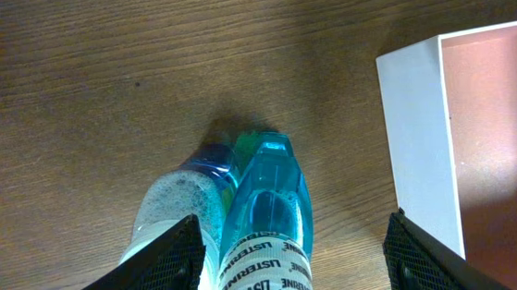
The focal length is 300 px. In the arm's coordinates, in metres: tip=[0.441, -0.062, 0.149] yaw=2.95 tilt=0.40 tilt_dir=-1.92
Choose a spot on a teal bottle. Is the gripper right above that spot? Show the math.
Teal bottle: at (268, 216)
Spot straight below the gripper: (290, 209)
Error right in the picture: about -0.009 m
Error up in the picture: about -0.002 m
Picture right, in the arm's axes = (cos(yaw), sin(yaw)) = (cos(2.95), sin(2.95)) = (-0.982, 0.190)
Picture up, in the arm's axes = (-sin(yaw), cos(yaw)) = (-0.190, -0.982)
Move = error right * picture right + error up * picture up = -0.009 * (-0.982, 0.190) + (-0.002) * (-0.190, -0.982) = (0.009, 0.000) m
New position = tip + move = (0.441, -0.062) + (0.009, 0.000) = (0.450, -0.062) m
Length of the move = sqrt(0.009^2 + 0.000^2) = 0.009 m
Lined up (within 0.02 m)? 0.009 < 0.02, so yes
